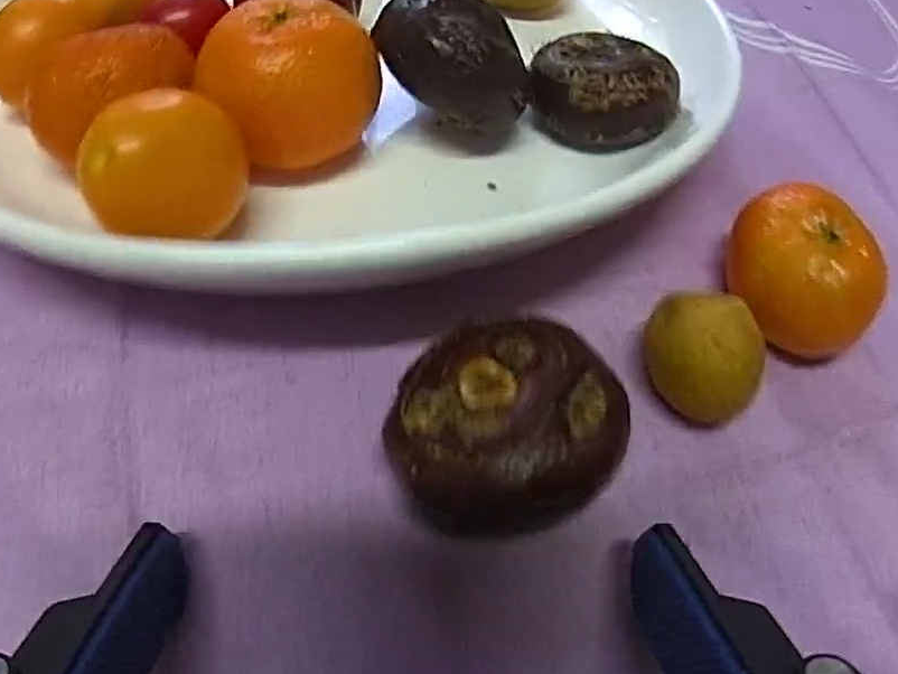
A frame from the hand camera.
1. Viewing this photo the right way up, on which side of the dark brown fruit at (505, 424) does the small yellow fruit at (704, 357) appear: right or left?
Right.
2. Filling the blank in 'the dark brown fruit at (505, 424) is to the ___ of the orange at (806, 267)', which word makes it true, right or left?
Left.
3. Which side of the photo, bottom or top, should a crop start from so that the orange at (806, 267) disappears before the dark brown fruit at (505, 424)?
Top.
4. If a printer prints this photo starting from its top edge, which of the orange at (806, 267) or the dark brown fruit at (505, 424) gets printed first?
The orange.
